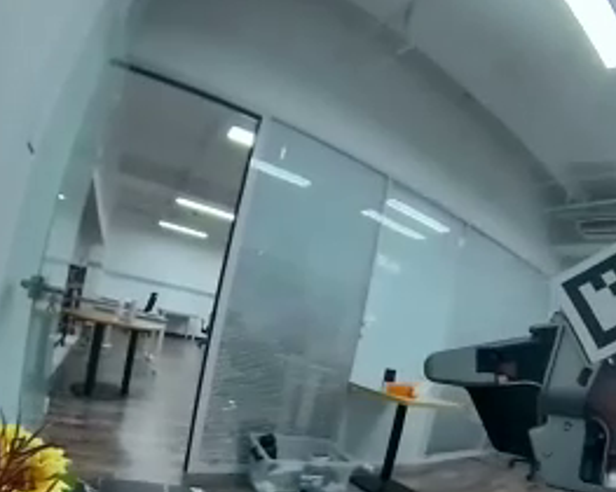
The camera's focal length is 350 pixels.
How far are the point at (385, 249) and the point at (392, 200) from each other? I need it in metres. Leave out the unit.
0.4
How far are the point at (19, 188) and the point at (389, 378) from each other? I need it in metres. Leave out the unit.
2.3
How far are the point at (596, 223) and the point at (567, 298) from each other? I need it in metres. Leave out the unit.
5.1
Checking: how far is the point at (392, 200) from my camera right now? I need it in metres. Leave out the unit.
2.9
